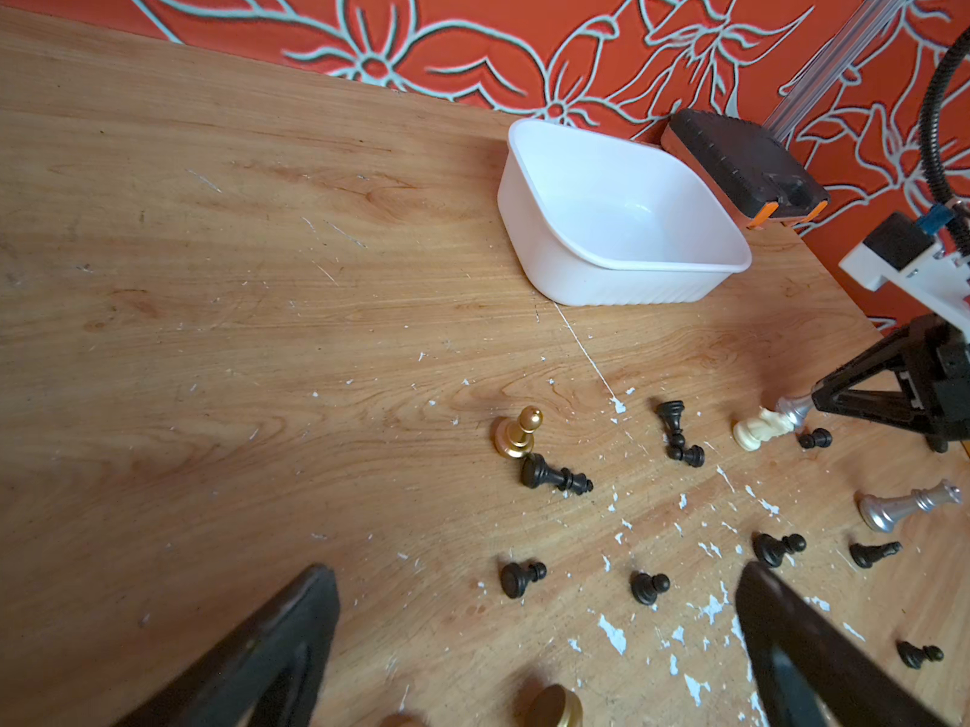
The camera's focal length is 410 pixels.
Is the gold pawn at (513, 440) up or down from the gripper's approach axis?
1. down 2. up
1
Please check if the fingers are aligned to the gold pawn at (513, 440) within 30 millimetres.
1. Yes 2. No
2
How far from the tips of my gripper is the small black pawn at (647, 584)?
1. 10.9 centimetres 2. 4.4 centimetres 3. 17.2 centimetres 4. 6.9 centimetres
3
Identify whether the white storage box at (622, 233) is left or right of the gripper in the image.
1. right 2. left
1
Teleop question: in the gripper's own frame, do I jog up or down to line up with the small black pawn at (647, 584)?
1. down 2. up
1
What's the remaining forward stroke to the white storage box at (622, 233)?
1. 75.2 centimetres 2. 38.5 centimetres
2
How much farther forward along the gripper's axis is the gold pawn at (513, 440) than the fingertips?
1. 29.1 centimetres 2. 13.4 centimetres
2
